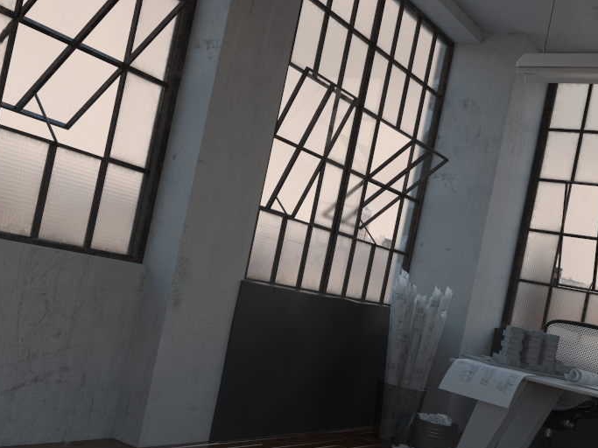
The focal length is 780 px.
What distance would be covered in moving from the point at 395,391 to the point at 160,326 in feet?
6.92

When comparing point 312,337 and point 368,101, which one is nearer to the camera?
point 312,337

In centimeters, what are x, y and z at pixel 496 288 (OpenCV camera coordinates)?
(168, 55, 660)

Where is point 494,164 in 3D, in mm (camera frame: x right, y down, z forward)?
(1552, -475, 6233)

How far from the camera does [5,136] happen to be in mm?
3246

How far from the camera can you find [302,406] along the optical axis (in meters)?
4.92

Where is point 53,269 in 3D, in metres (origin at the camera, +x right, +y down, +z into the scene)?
(-1.09, 0.20, 3.43)

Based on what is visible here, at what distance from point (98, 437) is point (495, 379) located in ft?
7.10

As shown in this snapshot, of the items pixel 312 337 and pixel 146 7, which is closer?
pixel 146 7

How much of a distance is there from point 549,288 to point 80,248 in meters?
4.42

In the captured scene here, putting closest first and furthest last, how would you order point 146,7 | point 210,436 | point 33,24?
1. point 33,24
2. point 146,7
3. point 210,436

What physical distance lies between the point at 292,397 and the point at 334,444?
0.39 meters

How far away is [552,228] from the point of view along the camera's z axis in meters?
6.74

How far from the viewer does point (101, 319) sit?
3.70 m

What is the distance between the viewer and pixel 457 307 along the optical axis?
20.3 ft

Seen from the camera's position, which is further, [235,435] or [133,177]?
[235,435]

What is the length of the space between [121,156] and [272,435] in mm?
1986

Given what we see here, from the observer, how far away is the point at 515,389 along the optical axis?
422 centimetres

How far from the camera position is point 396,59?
5.89 metres

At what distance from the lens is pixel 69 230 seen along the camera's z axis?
358 centimetres

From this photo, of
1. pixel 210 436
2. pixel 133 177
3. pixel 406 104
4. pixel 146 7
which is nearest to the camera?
pixel 146 7

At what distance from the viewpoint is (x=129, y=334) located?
3.86 metres

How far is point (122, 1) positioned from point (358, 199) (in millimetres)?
2710
